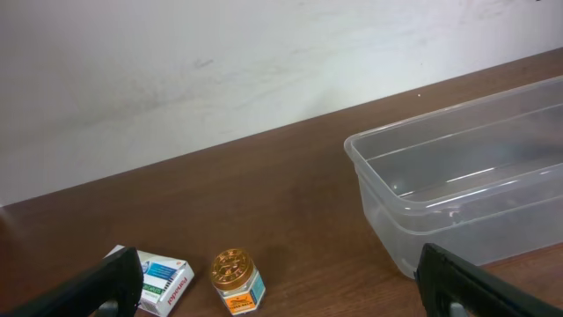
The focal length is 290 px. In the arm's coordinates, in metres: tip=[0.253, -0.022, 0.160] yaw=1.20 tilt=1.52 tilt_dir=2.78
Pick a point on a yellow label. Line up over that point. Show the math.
Yellow label: pixel (241, 303)
Spot straight below the gripper: below the image
Gap right in the image ≈ -0.074 m
Gap up in the image ≈ 0.098 m
Image right, in the arm's axes = (cos(yaw), sin(yaw)) = (cos(1.20), sin(1.20)) = (0.362, 0.932)
Image up, in the arm's axes = (-sin(yaw), cos(yaw)) = (-0.932, 0.362)
Move = gap right × image right + gap up × image up = -0.074 × (0.362, 0.932) + 0.098 × (-0.932, 0.362) = (-0.118, -0.033) m
Target = tip + move = (0.253, -0.022) + (-0.118, -0.033) = (0.135, -0.055) m
Length of the move = √((-0.118)² + (-0.033)²) = 0.123 m
Lined up before moving (within 0.02 m)? 0.123 ≥ 0.02, so no
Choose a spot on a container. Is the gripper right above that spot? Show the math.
Container: pixel (460, 166)
Spot straight below the gripper: below the image
Gap right in the image ≈ 0.191 m
Gap up in the image ≈ 0.233 m
Image right, in the arm's axes = (cos(yaw), sin(yaw)) = (cos(1.20), sin(1.20)) = (0.362, 0.932)
Image up, in the arm's axes = (-sin(yaw), cos(yaw)) = (-0.932, 0.362)
Move = gap right × image right + gap up × image up = 0.191 × (0.362, 0.932) + 0.233 × (-0.932, 0.362) = (-0.148, 0.262) m
Target = tip + move = (0.253, -0.022) + (-0.148, 0.262) = (0.105, 0.240) m
Length of the move = √((-0.148)² + 0.262²) = 0.301 m
Lined up (within 0.02 m)? 0.301 ≥ 0.02, so no
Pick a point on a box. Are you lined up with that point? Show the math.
Box: pixel (167, 271)
Spot straight below the gripper: below the image
Gap right in the image ≈ -0.157 m
Gap up in the image ≈ 0.140 m
Image right, in the arm's axes = (cos(yaw), sin(yaw)) = (cos(1.20), sin(1.20)) = (0.362, 0.932)
Image up, in the arm's axes = (-sin(yaw), cos(yaw)) = (-0.932, 0.362)
Move = gap right × image right + gap up × image up = -0.157 × (0.362, 0.932) + 0.140 × (-0.932, 0.362) = (-0.187, -0.096) m
Target = tip + move = (0.253, -0.022) + (-0.187, -0.096) = (0.066, -0.118) m
Length of the move = √((-0.187)² + (-0.096)²) = 0.210 m
Lined up (within 0.02 m)? 0.210 ≥ 0.02, so no
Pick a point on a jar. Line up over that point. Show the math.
Jar: pixel (235, 274)
Spot straight below the gripper: below the image
Gap right in the image ≈ -0.071 m
Gap up in the image ≈ 0.105 m
Image right, in the arm's axes = (cos(yaw), sin(yaw)) = (cos(1.20), sin(1.20)) = (0.362, 0.932)
Image up, in the arm's axes = (-sin(yaw), cos(yaw)) = (-0.932, 0.362)
Move = gap right × image right + gap up × image up = -0.071 × (0.362, 0.932) + 0.105 × (-0.932, 0.362) = (-0.124, -0.028) m
Target = tip + move = (0.253, -0.022) + (-0.124, -0.028) = (0.129, -0.050) m
Length of the move = √((-0.124)² + (-0.028)²) = 0.127 m
Lined up before moving (within 0.02 m)? 0.127 ≥ 0.02, so no
